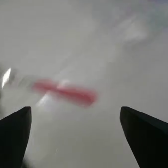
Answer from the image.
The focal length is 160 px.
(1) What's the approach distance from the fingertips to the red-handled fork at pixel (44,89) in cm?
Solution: 15.9
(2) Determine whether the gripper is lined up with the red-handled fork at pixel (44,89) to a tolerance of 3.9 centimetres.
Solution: No.
